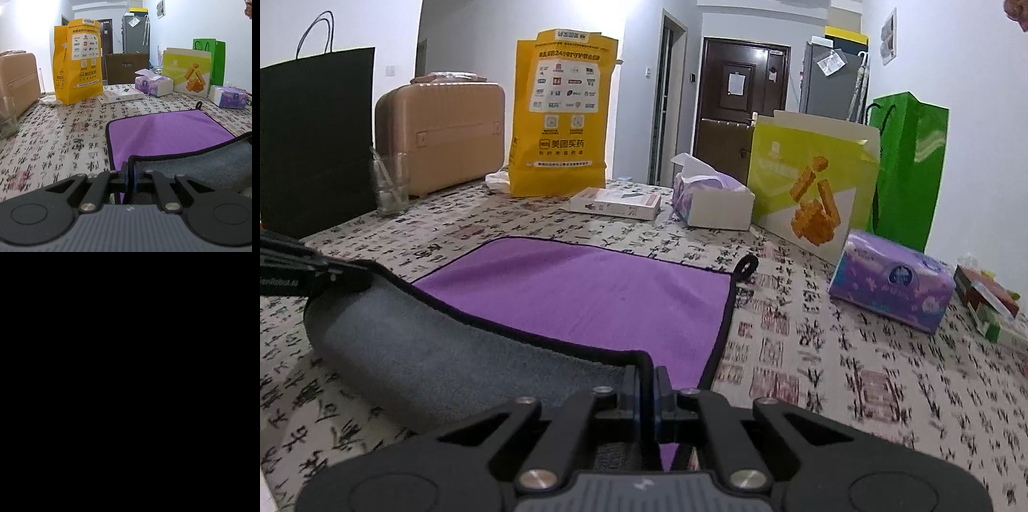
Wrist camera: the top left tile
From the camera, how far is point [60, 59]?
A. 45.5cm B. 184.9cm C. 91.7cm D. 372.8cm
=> A
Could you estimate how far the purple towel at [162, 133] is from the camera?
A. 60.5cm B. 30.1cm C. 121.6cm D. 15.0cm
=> B
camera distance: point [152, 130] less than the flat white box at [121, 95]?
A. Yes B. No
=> A
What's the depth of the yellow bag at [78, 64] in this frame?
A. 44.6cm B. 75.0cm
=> A
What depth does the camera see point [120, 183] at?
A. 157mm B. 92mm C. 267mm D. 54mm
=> B
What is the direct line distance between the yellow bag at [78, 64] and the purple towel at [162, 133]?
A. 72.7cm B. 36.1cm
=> B
